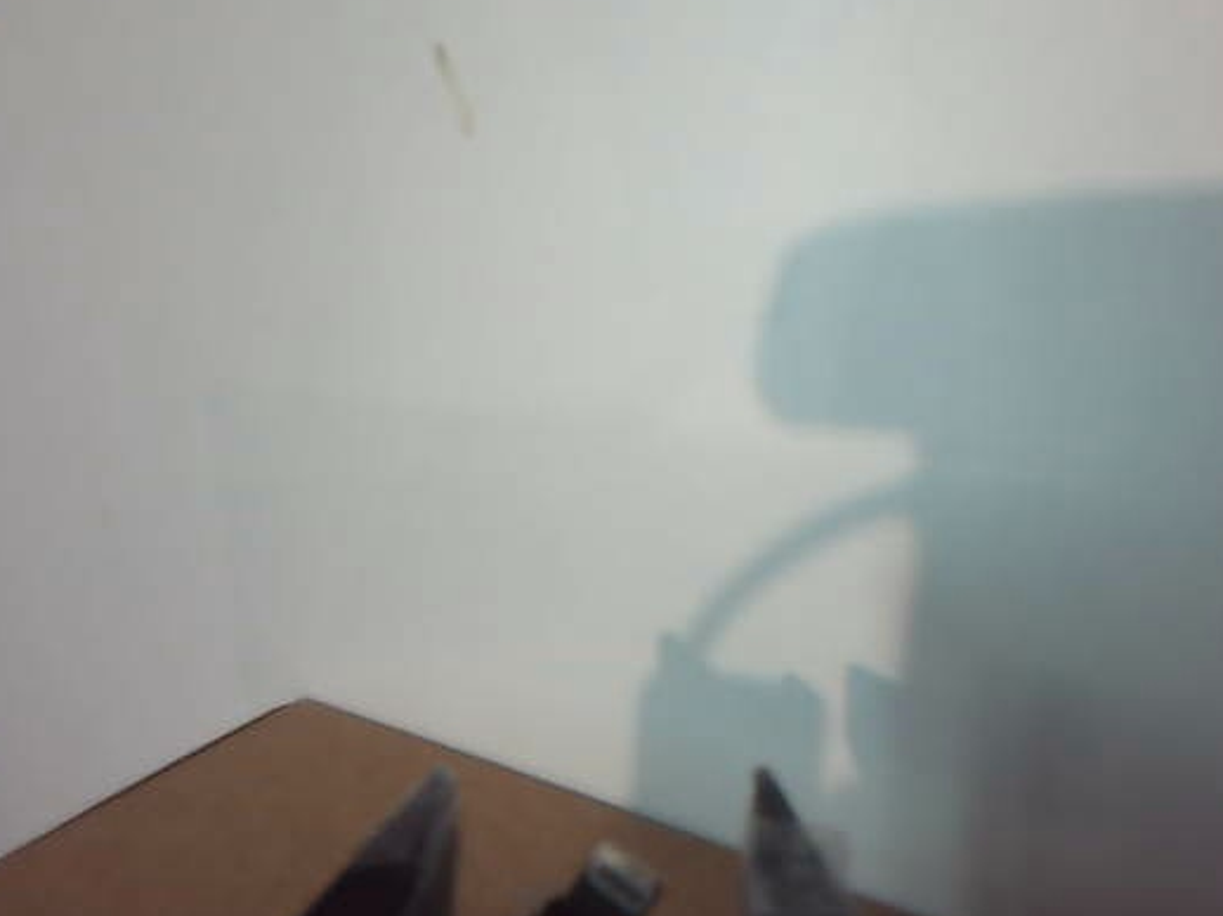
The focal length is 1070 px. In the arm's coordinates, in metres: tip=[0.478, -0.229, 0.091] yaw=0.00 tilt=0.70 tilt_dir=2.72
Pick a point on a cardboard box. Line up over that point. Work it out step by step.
Cardboard box: at (218, 839)
Spot straight below the gripper: (869, 621)
Gap right in the image ≈ -0.075 m
Gap up in the image ≈ -0.040 m
Image right, in the arm's axes = (cos(yaw), sin(yaw)) = (cos(0.00), sin(0.00)) = (1.000, 0.000)
Image up, in the arm's axes = (-sin(yaw), cos(yaw)) = (0.000, 1.000)
Move = gap right × image right + gap up × image up = -0.075 × (1.000, 0.000) + (-0.040) × (0.000, 1.000) = (-0.075, -0.040) m
New position = tip + move = (0.478, -0.229) + (-0.075, -0.040) = (0.403, -0.269) m
Distance to move = √((-0.075)² + (-0.040)²) = 0.085 m
Lined up before the move (within 0.02 m)? 0.085 ≥ 0.02, so no
